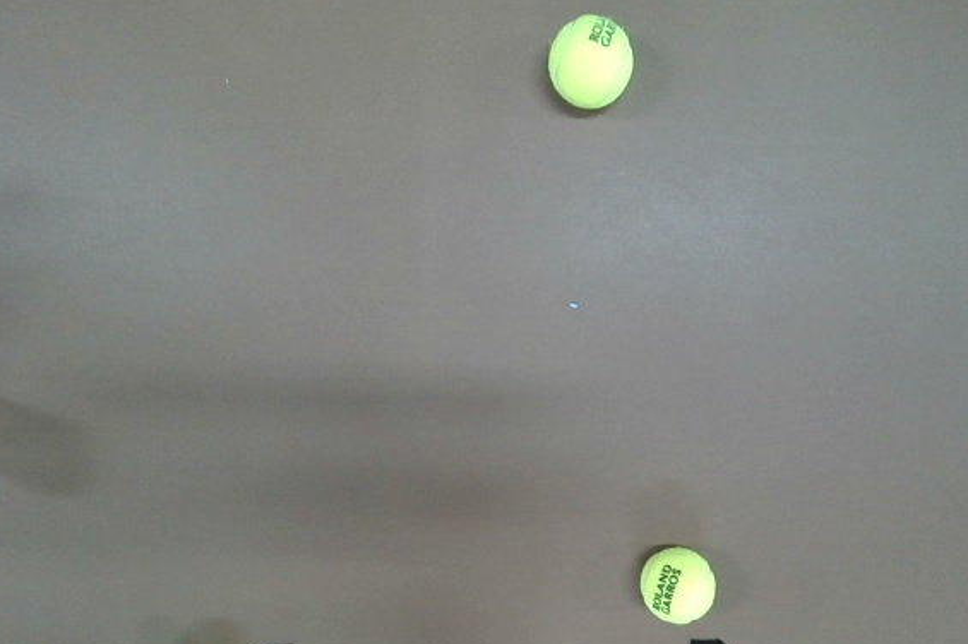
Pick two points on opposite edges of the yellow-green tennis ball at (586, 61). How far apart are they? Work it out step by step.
Real size ≈ 6.7 cm
Edge pixels: (549, 61), (633, 61)
Size in pixels = 633 - 549 = 84 px
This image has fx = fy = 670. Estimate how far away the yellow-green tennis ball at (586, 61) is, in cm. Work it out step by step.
Distance from the camera = focal length * real size / size in pixels = 670 * 6.7 / 84 = 53.4 cm
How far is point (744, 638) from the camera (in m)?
0.661
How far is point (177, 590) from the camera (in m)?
0.675
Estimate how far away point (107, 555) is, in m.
0.671
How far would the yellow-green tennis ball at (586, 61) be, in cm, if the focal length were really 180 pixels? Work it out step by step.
Distance from the camera = focal length * real size / size in pixels = 180 * 6.7 / 84 = 14.4 cm
